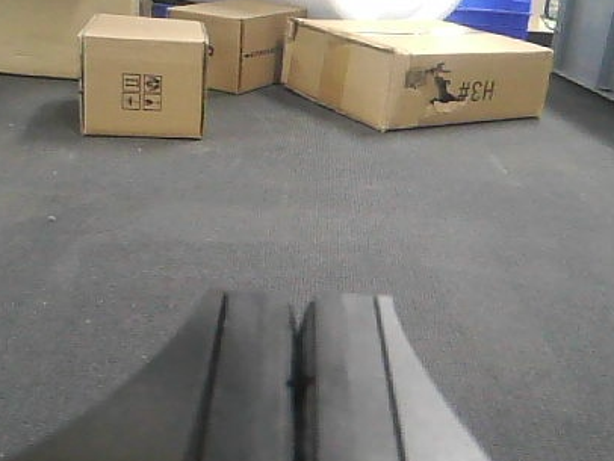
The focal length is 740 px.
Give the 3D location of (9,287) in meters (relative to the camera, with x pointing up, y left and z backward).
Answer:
(-0.033, 0.170, -0.427)

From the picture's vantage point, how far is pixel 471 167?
0.724m

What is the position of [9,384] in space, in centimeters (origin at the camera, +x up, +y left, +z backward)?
(-7.1, 13.7, -34.6)

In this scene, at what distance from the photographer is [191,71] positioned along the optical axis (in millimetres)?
693

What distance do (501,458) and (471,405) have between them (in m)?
0.036

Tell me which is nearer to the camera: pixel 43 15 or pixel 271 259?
pixel 271 259

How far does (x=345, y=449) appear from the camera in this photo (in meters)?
0.083

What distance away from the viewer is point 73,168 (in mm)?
618

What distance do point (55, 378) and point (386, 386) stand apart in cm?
29.4

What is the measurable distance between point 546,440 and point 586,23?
0.892m

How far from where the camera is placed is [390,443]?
84 mm

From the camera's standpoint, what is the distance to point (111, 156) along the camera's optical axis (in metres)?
0.655

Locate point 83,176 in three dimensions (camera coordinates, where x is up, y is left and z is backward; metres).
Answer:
(0.045, 0.183, -0.605)

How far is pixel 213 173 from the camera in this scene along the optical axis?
2.104 ft

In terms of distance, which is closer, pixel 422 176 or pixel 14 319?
pixel 14 319

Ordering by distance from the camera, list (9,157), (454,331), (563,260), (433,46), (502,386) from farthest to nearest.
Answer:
(433,46), (9,157), (563,260), (454,331), (502,386)

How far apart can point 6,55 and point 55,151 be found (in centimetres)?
29.9

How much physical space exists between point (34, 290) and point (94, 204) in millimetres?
136

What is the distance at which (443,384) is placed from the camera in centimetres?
38.4

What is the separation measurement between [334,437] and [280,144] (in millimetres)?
662

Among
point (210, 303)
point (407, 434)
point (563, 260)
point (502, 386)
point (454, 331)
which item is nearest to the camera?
point (407, 434)

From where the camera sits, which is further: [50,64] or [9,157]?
[50,64]

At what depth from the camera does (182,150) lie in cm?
69.1
